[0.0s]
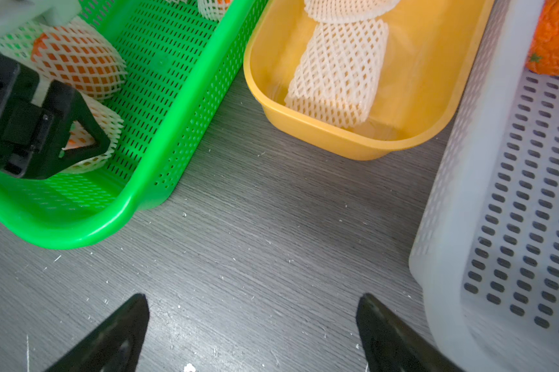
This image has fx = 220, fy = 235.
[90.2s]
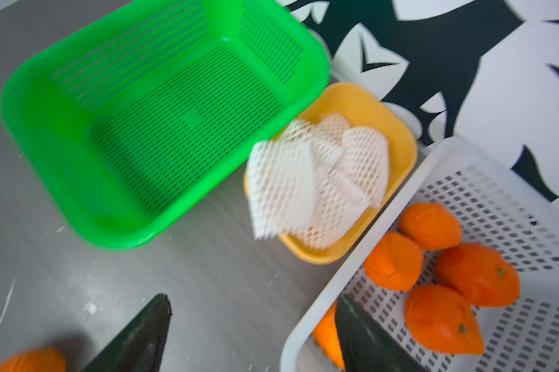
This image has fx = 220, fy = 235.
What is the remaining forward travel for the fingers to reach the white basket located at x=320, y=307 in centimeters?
About 7.4 cm.
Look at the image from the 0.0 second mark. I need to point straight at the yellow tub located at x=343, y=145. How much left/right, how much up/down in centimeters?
6.9 cm to the right / 3.3 cm up.
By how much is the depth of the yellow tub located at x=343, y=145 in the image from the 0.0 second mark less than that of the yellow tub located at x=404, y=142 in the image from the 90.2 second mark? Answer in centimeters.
14.6 cm.
